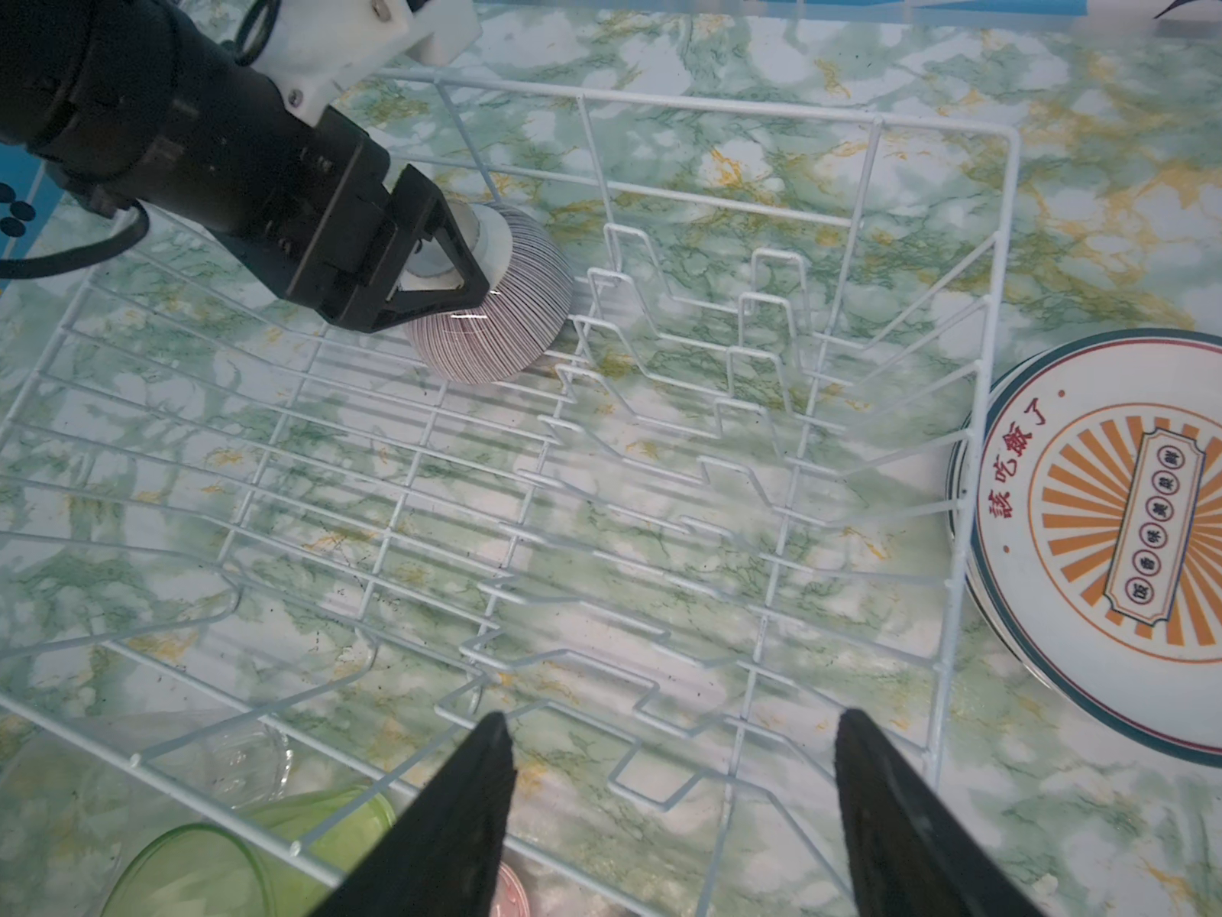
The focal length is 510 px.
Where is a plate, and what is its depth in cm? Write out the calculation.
Location: (1167, 539)
Endpoints: (1168, 331), (1168, 752)
Size in the image = 752 - 331 = 421 px
Actual size ≈ 17.8 cm
Depth = focal length · actual size / size in the image = 510 · 17.8 / 421 = 21.6 cm
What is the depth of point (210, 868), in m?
0.212
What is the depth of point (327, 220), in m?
0.203
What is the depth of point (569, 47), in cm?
42.2
